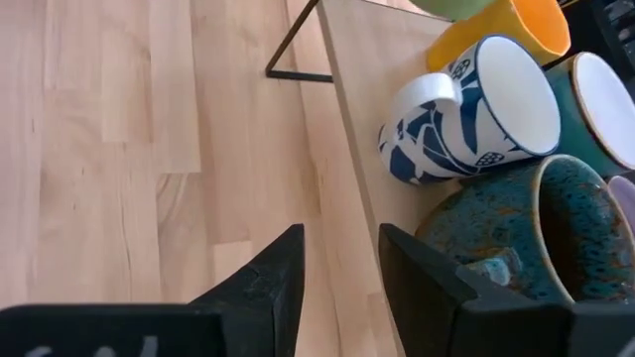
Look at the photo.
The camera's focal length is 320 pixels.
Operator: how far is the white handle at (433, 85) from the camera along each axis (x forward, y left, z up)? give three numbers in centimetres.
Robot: 18.8, -6.9, 5.6
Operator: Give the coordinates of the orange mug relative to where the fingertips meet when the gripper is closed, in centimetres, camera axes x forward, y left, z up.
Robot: 19.8, -20.6, 17.6
